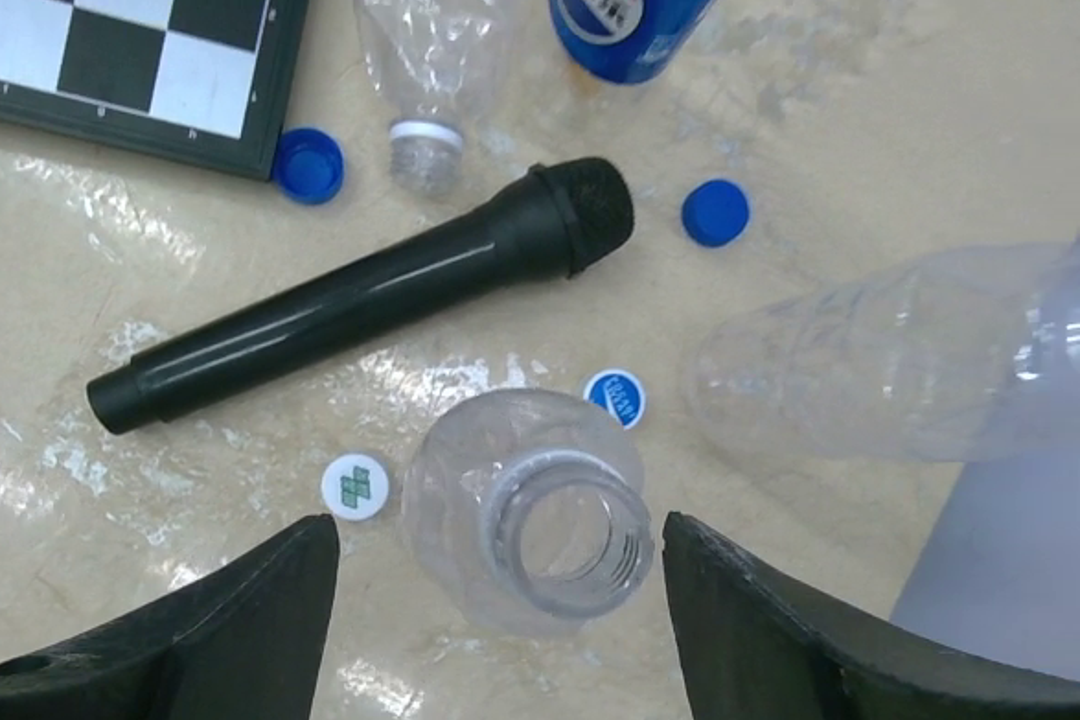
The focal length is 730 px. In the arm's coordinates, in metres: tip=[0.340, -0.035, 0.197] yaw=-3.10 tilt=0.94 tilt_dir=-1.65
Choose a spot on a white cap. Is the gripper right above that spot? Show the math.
White cap: at (354, 487)
Where the gripper would land: (498, 530)
Error right in the picture ≈ -0.036 m
Error up in the picture ≈ 0.007 m
Picture right, in the arm's axes = (cos(yaw), sin(yaw)) = (cos(-3.10), sin(-3.10)) = (-0.999, -0.042)
Picture up, in the arm's axes = (-sin(yaw), cos(yaw)) = (0.042, -0.999)
Move = error right * picture right + error up * picture up = -0.036 * (-0.999, -0.042) + 0.007 * (0.042, -0.999) = (0.036, -0.005) m
New position = tip + move = (0.340, -0.035) + (0.036, -0.005) = (0.376, -0.040) m
Distance to move = sqrt(0.036^2 + (-0.005)^2) = 0.036 m
Lined up (within 0.02 m)? 0.036 >= 0.02, so no
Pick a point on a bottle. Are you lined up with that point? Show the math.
Bottle: at (942, 358)
Where the gripper would land: (498, 530)
Error right in the picture ≈ 0.125 m
Error up in the picture ≈ 0.044 m
Picture right, in the arm's axes = (cos(yaw), sin(yaw)) = (cos(-3.10), sin(-3.10)) = (-0.999, -0.042)
Picture up, in the arm's axes = (-sin(yaw), cos(yaw)) = (0.042, -0.999)
Move = error right * picture right + error up * picture up = 0.125 * (-0.999, -0.042) + 0.044 * (0.042, -0.999) = (-0.123, -0.049) m
New position = tip + move = (0.340, -0.035) + (-0.123, -0.049) = (0.217, -0.084) m
Distance to move = sqrt((-0.123)^2 + (-0.049)^2) = 0.132 m
Lined up (within 0.02 m)? 0.132 >= 0.02, so no
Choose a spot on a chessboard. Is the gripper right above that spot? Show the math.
Chessboard: at (179, 74)
Where the gripper would land: (498, 530)
Error right in the picture ≈ -0.108 m
Error up in the picture ≈ 0.175 m
Picture right, in the arm's axes = (cos(yaw), sin(yaw)) = (cos(-3.10), sin(-3.10)) = (-0.999, -0.042)
Picture up, in the arm's axes = (-sin(yaw), cos(yaw)) = (0.042, -0.999)
Move = error right * picture right + error up * picture up = -0.108 * (-0.999, -0.042) + 0.175 * (0.042, -0.999) = (0.115, -0.170) m
New position = tip + move = (0.340, -0.035) + (0.115, -0.170) = (0.455, -0.205) m
Distance to move = sqrt(0.115^2 + (-0.170)^2) = 0.205 m
Lined up (within 0.02 m)? 0.205 >= 0.02, so no
